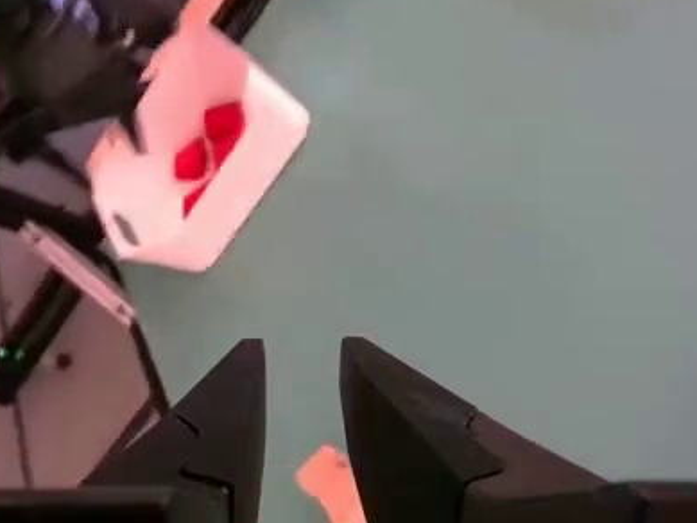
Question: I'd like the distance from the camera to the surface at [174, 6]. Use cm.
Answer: 39.9 cm.

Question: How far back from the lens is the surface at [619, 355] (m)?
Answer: 0.308 m.

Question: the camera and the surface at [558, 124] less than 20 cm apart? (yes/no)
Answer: No.

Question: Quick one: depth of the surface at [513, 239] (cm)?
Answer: 36.0 cm.

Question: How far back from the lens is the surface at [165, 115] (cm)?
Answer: 53.9 cm.

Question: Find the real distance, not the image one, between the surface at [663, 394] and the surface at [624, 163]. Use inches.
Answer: 4.8 in.

